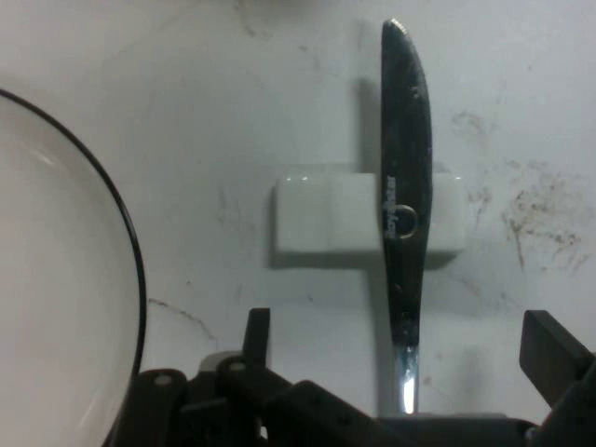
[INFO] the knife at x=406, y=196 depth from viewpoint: 202 mm
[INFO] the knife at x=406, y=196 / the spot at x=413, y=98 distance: 35 mm
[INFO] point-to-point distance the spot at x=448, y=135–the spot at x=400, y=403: 105 mm
